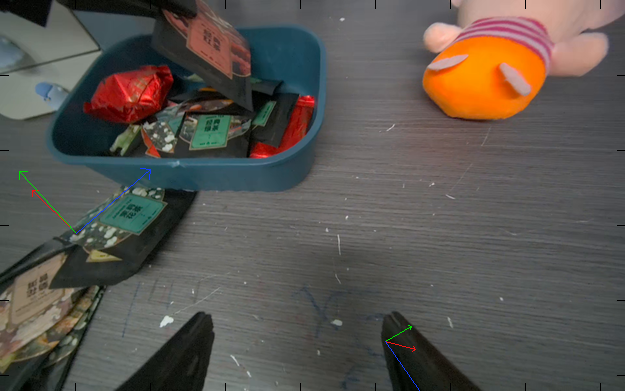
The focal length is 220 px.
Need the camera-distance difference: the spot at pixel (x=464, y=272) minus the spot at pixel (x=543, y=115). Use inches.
-2.1 inches
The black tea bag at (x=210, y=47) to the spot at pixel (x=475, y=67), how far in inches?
8.8 inches
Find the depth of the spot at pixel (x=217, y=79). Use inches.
6.9 inches
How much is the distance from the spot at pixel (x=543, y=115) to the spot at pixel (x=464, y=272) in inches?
7.3 inches
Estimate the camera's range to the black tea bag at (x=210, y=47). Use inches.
7.0 inches
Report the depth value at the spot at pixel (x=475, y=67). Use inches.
7.4 inches
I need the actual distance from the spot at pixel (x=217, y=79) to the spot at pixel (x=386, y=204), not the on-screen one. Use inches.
6.9 inches
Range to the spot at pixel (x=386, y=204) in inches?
7.8 inches
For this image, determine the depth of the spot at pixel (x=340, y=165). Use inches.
8.7 inches
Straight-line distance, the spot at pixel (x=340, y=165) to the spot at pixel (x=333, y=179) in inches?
0.6 inches
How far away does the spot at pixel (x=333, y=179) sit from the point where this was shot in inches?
8.5 inches
